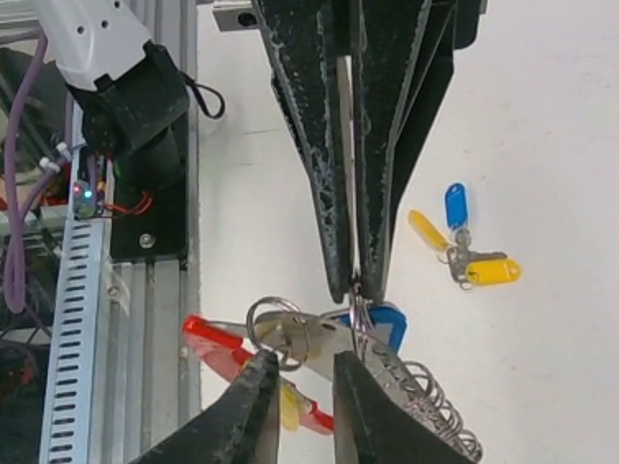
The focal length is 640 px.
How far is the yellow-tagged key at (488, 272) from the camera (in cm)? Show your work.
Real span ≈ 4.8 cm
Opposite edges: (467, 272), (521, 272)
Span in pixels = 521 - 467 = 54 px
Depth = focal length * real span / span in pixels = 640 * 4.8 / 54 = 56.9 cm
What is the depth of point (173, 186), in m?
0.606
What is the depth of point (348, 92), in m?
0.147
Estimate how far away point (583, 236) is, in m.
0.573
